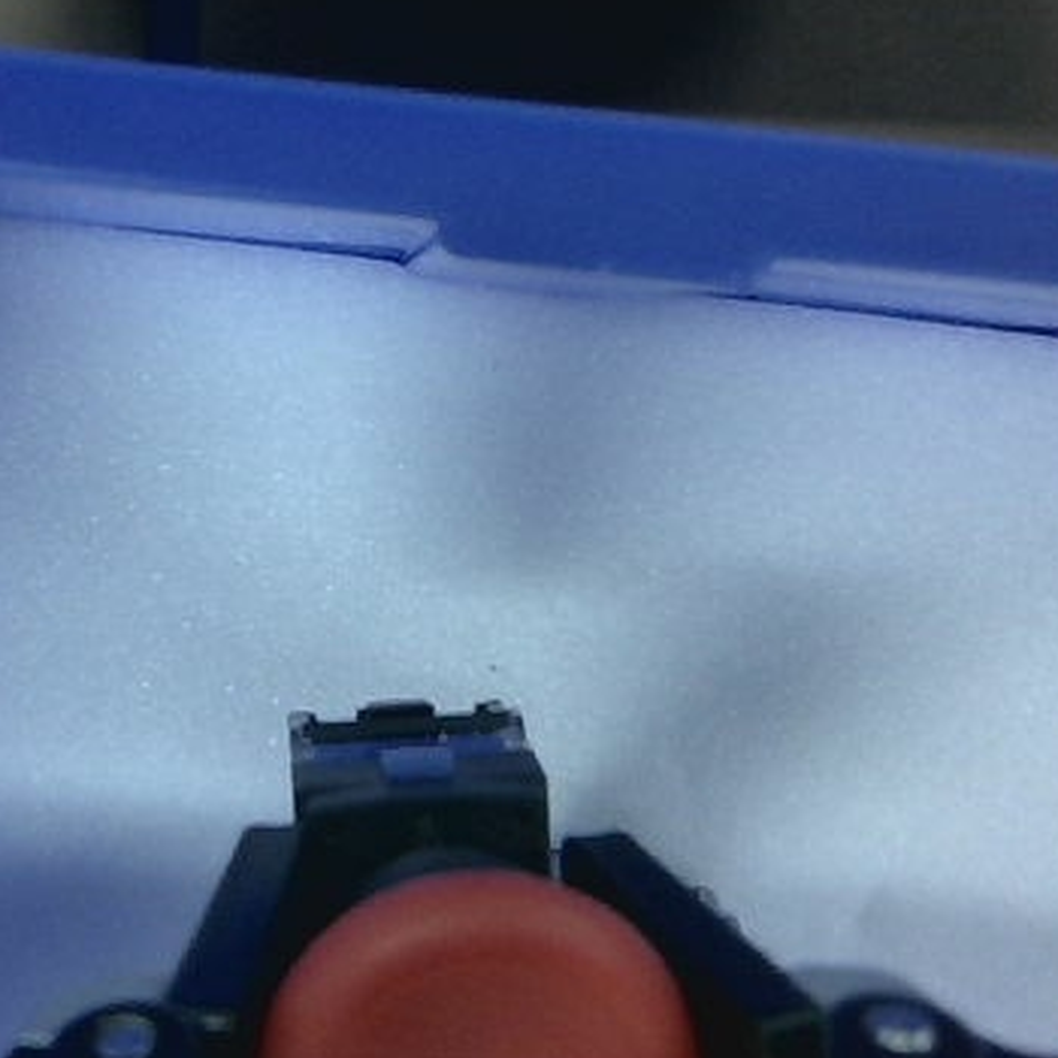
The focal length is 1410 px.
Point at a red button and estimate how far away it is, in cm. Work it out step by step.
Pixel: (479, 993)
Endpoints: (276, 996), (678, 996)
Apparent span = 678 - 276 = 402 px
Actual span ~ 3.3 cm
Depth = focal length * actual span / apparent span = 1410 * 3.3 / 402 = 11.6 cm
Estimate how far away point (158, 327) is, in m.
0.237
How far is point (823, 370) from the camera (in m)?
0.234
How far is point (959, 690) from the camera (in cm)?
23.7
